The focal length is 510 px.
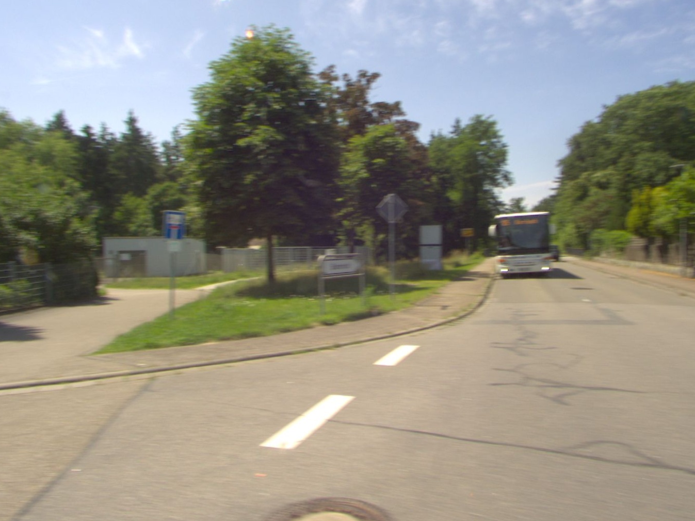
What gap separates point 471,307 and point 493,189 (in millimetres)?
58243

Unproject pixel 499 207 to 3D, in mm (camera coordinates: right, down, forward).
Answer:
(20735, -6931, 68530)

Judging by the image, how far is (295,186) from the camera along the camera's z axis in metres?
18.6

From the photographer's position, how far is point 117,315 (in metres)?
14.6

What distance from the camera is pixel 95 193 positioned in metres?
66.5

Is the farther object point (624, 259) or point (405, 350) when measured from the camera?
point (624, 259)

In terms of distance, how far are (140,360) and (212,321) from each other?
3.51 m

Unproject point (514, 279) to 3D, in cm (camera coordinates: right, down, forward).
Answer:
(825, 92, 2488)

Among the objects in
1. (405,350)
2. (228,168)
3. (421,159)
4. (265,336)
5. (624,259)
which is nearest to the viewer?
(405,350)

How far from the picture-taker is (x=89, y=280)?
74.9 ft

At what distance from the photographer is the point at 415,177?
92.1 feet

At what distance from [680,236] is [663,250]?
2329 mm

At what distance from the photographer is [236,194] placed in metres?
19.1

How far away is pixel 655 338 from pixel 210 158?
15.3 metres

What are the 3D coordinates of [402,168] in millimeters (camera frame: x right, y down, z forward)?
(2593, -4196, 24056)

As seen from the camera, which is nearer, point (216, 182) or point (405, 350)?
point (405, 350)

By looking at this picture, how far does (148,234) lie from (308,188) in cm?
4826

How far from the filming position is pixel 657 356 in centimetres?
690

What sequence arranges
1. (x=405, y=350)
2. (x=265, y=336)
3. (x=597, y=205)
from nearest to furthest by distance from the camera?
(x=405, y=350)
(x=265, y=336)
(x=597, y=205)

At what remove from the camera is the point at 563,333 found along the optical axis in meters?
9.07

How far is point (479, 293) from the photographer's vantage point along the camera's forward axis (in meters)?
16.8

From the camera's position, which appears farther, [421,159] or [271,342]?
[421,159]

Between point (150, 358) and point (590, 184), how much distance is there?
66435 millimetres
